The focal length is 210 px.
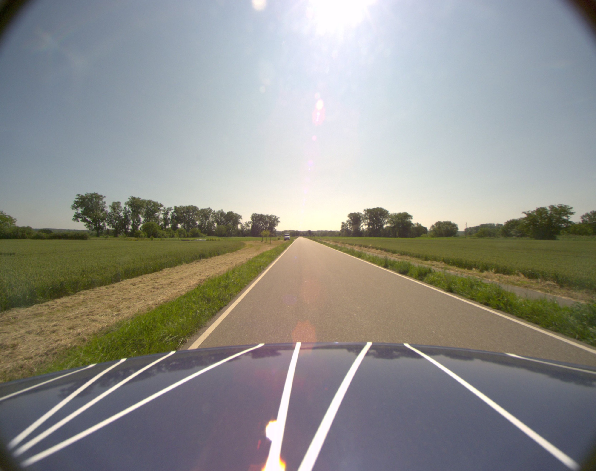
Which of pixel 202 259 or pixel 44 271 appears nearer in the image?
pixel 44 271

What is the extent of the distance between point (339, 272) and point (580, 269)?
38.7 feet

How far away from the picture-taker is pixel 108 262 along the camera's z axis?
12316 millimetres

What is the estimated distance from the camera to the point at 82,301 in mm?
6920

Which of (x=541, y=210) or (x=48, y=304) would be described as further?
(x=541, y=210)

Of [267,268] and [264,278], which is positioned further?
[267,268]

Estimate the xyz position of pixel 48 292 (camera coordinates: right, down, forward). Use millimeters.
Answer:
(-8051, 1742, 6717)

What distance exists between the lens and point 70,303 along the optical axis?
6649mm

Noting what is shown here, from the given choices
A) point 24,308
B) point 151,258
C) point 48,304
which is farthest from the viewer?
point 151,258

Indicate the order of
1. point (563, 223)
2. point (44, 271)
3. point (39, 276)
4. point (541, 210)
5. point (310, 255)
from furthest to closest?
point (541, 210), point (563, 223), point (310, 255), point (44, 271), point (39, 276)

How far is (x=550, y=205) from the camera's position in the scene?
248 feet

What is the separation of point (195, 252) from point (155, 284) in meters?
10.4

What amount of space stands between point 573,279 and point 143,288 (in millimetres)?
15923

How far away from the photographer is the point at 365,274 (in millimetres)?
9059

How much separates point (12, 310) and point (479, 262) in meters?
19.0

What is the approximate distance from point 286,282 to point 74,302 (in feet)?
23.0

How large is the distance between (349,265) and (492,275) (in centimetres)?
680

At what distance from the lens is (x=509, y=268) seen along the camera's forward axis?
9862mm

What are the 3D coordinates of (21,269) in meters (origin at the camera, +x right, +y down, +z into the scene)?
(-14.14, 1.59, 10.65)

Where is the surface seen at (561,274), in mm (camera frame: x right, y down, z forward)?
(10664, 1470, 8508)

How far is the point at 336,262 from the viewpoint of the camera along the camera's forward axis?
1299cm

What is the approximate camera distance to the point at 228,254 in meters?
23.0

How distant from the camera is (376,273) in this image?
943 cm
